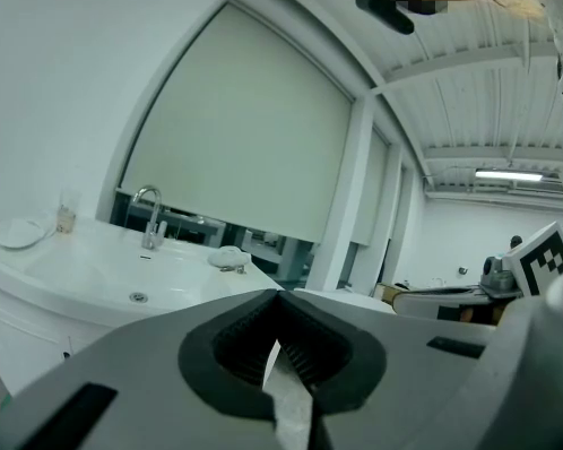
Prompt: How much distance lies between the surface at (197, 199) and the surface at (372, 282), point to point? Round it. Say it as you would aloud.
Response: two hundred twenty-two centimetres

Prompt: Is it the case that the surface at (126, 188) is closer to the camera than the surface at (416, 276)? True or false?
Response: true

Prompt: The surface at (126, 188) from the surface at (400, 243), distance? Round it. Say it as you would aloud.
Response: three hundred thirty-nine centimetres

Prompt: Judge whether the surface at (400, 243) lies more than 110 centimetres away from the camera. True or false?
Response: true

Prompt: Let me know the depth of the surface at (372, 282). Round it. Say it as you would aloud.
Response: two hundred six centimetres

